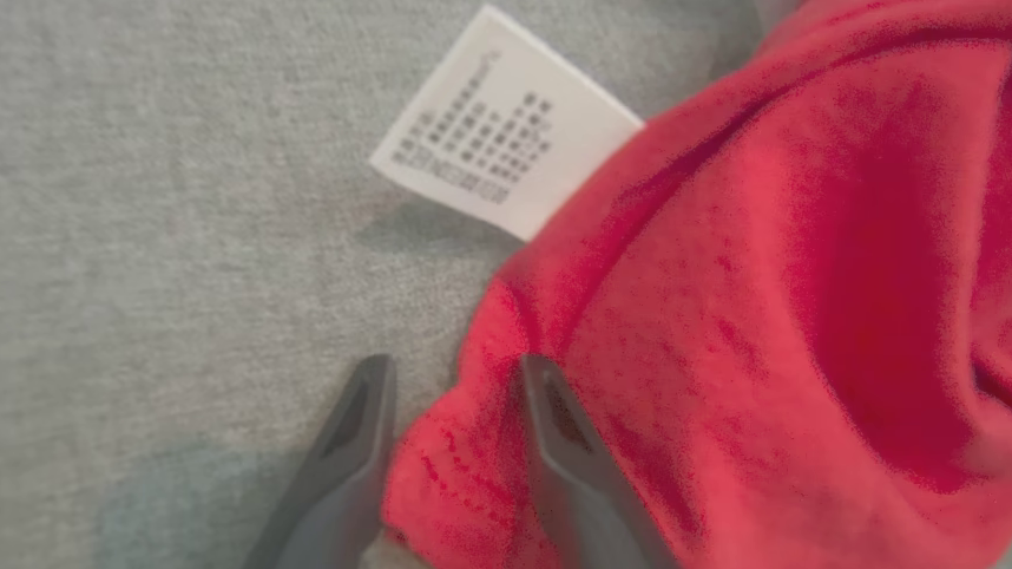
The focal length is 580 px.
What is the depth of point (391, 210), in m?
0.10
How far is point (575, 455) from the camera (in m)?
0.08
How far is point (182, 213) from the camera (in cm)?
8.7
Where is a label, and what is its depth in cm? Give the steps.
Location: (505, 122)
Edge pixels: (453, 208), (566, 59)
Apparent size = √((566 - 453)² + (208 - 59)²) = 187 px
Actual size ≈ 2.6 cm
Distance from the camera = focal length × actual size / apparent size = 580 × 2.6 / 187 = 8.1 cm
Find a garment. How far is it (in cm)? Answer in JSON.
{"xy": [833, 328], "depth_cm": 9.6}
